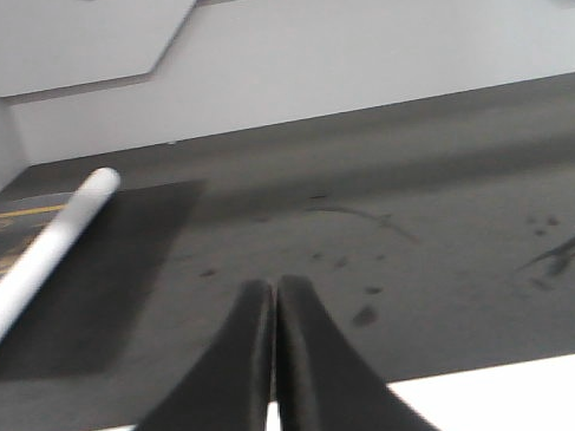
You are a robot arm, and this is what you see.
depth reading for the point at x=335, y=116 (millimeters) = 1009
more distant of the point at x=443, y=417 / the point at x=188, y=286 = point at x=188, y=286
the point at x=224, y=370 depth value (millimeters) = 84
